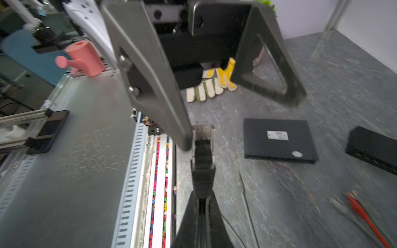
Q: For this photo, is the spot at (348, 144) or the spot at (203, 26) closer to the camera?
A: Looking at the spot at (348, 144) and the spot at (203, 26), the camera sits closer to the spot at (203, 26).
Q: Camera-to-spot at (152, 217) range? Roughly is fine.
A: The depth of the spot at (152, 217) is 13 inches.
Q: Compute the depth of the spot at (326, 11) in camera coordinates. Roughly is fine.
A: In camera coordinates, the spot at (326, 11) has a depth of 23 inches.
